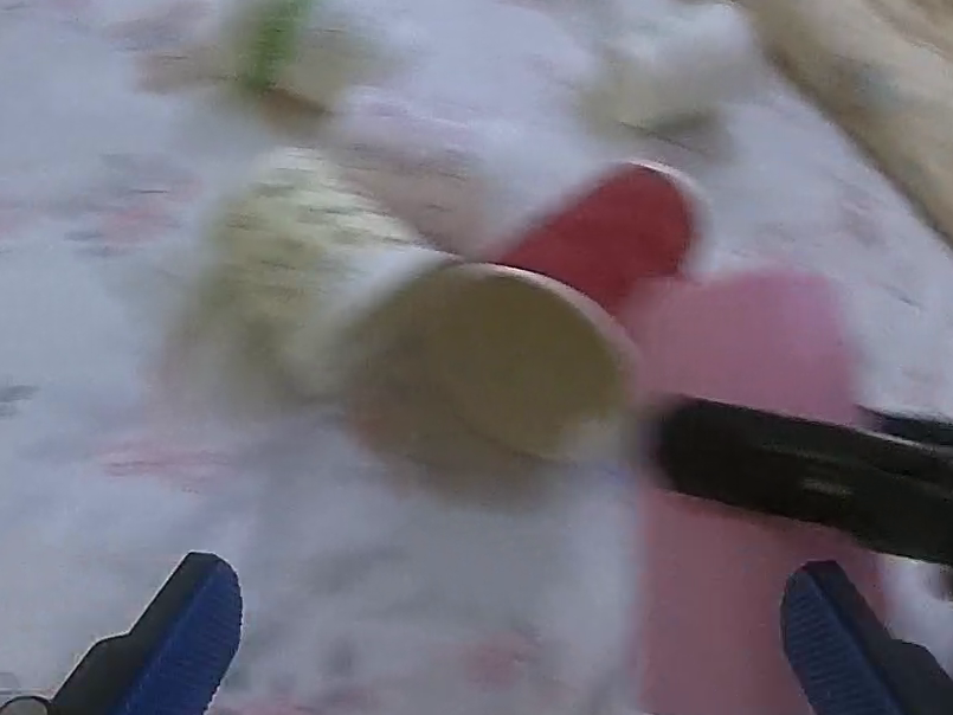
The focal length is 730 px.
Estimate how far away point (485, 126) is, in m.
0.279
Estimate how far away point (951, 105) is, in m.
0.475
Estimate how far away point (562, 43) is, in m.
0.429
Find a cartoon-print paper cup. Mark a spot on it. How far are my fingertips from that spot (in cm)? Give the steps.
Where the fingertips would meet: pixel (507, 557), depth ≈ 13.1 cm
Cartoon-print paper cup: pixel (329, 277), depth ≈ 22.7 cm
Ahead = object depth − fingertip depth = 22.7 − 13.1 = 9.6 cm
Right of the fingertips ≈ -5.7 cm
Down from the fingertips ≈ -6.3 cm
Straight-line distance = √(ahead² + right² + down²) = √(9.6² + (-5.7)² + (-6.3)²) = 12.8 cm
